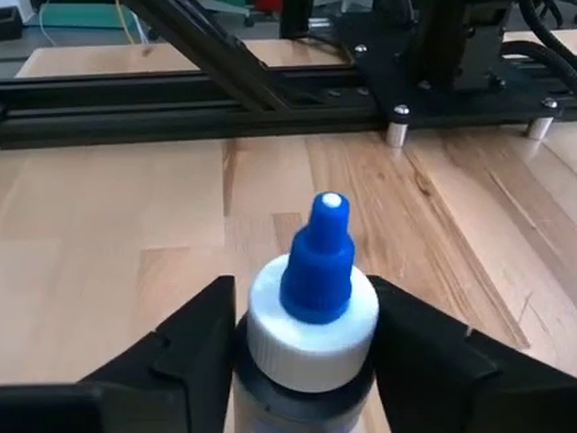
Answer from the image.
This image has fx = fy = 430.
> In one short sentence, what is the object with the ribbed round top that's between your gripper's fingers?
It's a small bottle with a screw-on cap and a nozzle tip.
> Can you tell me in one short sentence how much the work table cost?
I can't tell what the table cost from a photo.
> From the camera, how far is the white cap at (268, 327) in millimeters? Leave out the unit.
80
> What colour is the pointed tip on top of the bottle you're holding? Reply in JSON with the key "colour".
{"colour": "blue"}
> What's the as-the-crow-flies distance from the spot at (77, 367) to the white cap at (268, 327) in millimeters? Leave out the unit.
133
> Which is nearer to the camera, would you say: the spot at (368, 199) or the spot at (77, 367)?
spot at (77, 367)
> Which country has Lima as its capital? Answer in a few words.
Peru, in South America.
